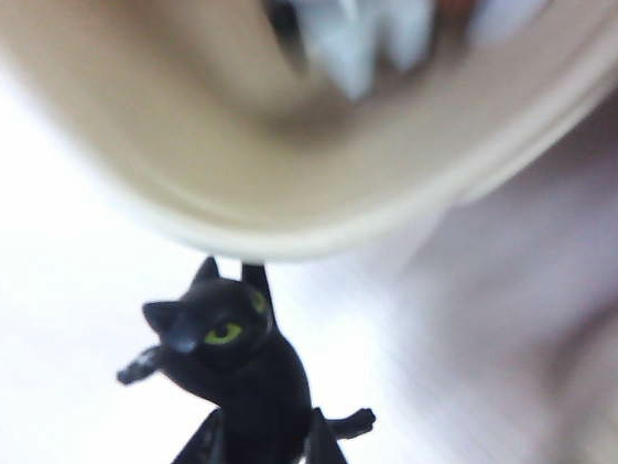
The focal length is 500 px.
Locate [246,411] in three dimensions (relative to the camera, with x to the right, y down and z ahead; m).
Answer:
(-0.012, 0.035, 0.098)

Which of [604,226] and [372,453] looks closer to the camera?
[604,226]

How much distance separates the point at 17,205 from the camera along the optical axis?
0.457 feet

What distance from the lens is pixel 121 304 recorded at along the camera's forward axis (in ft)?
0.469

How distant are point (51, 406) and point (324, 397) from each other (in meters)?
0.086

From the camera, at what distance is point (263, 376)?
0.100m

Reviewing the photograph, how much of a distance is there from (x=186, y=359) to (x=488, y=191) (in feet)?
0.249

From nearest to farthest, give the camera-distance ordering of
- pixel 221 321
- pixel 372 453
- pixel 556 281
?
pixel 221 321 → pixel 556 281 → pixel 372 453

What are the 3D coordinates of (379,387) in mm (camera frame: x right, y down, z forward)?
(19, 42, 137)

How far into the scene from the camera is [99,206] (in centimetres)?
13.5

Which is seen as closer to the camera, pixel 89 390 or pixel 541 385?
pixel 541 385

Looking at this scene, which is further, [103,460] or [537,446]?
[103,460]

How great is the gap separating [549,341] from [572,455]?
3.4 centimetres

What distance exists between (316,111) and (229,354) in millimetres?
55

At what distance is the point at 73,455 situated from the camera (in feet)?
0.531

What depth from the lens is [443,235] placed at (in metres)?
0.121

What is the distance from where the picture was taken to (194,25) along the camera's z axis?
0.370ft

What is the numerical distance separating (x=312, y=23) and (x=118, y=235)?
8.1 cm

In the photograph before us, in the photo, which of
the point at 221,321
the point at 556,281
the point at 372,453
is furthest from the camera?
the point at 372,453

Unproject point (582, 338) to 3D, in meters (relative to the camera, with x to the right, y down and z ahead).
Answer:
(0.067, 0.026, 0.123)

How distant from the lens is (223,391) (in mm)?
98

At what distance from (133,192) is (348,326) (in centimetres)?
7.2

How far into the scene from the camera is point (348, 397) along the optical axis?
139mm
